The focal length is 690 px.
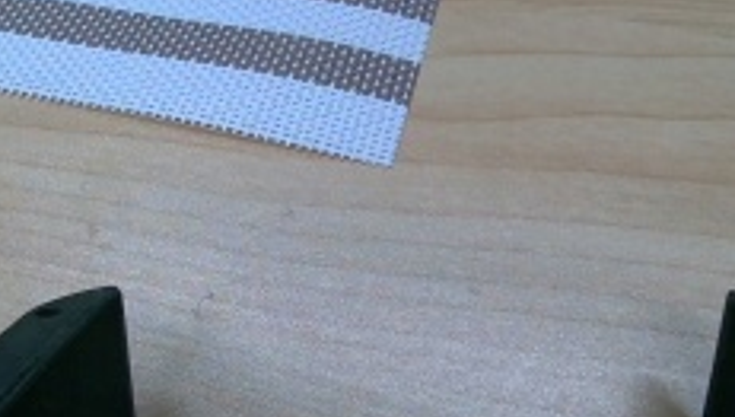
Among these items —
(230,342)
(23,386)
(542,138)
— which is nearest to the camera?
(23,386)

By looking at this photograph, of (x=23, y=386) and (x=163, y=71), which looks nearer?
(x=23, y=386)

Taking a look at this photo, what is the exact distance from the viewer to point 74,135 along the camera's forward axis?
5.07 inches

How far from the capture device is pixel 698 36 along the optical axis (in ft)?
0.476

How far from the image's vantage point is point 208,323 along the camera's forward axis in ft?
0.355

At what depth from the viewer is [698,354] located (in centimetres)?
10.7

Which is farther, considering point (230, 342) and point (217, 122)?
point (217, 122)

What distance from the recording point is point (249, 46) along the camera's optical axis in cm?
14.1

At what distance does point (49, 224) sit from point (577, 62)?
0.104 meters

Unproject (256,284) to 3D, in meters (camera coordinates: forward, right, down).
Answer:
(0.112, -0.018, 0.013)

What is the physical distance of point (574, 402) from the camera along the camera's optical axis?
0.335ft

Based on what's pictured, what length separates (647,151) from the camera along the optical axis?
12.8 cm

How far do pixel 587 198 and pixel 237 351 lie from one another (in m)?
0.066

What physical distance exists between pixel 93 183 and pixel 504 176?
7.3cm

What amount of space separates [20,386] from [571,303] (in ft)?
0.267

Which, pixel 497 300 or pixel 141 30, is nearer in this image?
pixel 497 300

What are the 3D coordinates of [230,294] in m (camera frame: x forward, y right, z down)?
(0.111, -0.022, 0.014)

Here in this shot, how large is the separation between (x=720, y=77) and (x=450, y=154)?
5.7 cm

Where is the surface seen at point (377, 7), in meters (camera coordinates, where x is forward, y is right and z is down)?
(0.148, 0.002, -0.041)

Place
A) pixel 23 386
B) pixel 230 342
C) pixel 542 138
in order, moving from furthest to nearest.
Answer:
pixel 542 138 > pixel 230 342 > pixel 23 386

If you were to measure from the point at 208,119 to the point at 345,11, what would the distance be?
0.126ft

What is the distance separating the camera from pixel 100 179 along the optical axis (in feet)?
0.405

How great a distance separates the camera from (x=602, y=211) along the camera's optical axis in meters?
0.121
